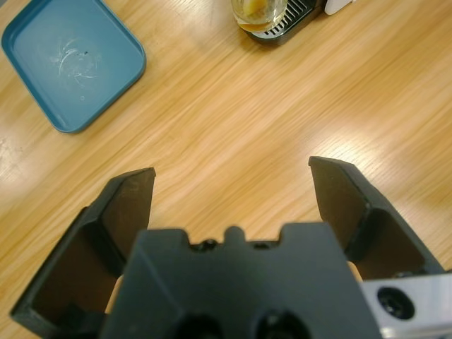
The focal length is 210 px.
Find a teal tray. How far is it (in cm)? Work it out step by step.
Location: (70, 60)
Endpoints: (29, 91), (114, 14)
Apparent size = √((114 − 29)² + (91 − 14)²) = 115 px
Real size ≈ 17.2 cm
Depth = focal length × real size ÷ apparent size = 210 × 17.2 ÷ 115 = 31.4 cm
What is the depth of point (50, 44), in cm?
31.3
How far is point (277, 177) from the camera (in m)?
0.265
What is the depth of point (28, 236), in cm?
30.2
